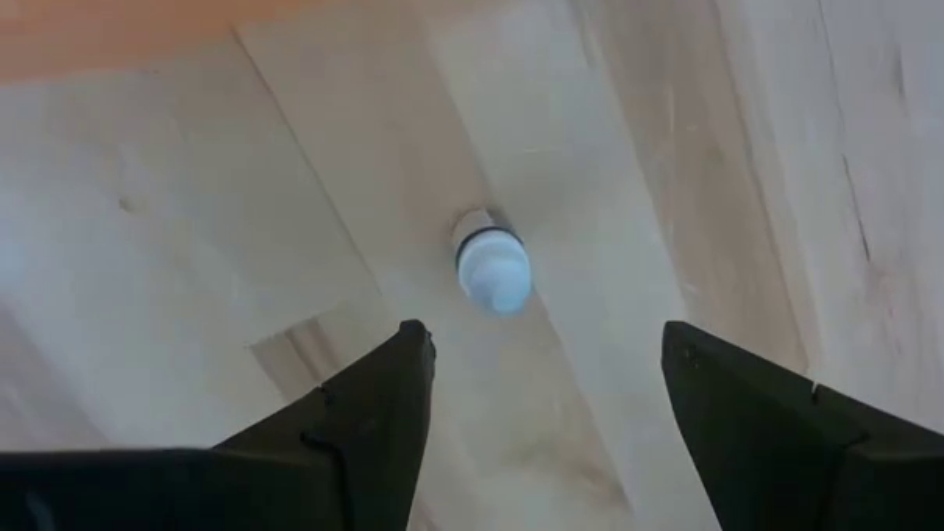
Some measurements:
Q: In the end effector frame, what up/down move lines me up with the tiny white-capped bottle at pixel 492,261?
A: up by 0.3 inches
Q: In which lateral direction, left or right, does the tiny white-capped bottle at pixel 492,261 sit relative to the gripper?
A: left
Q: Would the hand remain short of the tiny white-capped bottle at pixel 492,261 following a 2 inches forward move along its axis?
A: no
